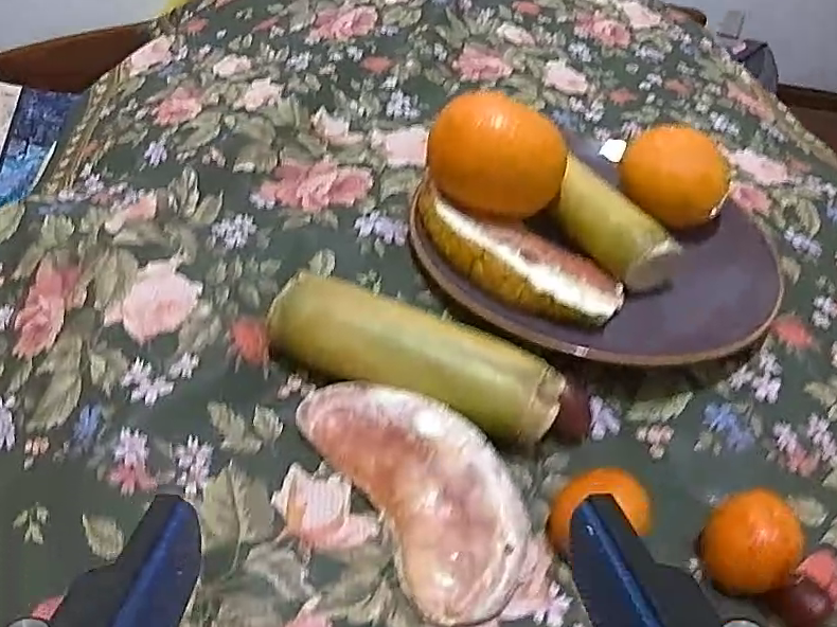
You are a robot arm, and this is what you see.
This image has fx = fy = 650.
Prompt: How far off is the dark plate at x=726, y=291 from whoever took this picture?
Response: 11.7 inches.

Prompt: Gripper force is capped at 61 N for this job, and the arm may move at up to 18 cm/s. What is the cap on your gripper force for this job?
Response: The gripper force is capped at 61 N.

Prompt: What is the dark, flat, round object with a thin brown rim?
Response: It is a plate.

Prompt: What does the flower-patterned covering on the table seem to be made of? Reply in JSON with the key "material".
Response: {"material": "fabric or vinyl"}

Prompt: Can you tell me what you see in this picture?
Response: Orange fruits, green cane-like pieces and citrus wedges sit on and around a dark plate on a floral tablecloth, with two blue and black gripper fingers at the bottom edge.

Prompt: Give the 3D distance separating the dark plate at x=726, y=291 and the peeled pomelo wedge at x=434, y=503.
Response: 7.7 inches.

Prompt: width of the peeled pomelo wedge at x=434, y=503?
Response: 1.7 inches.

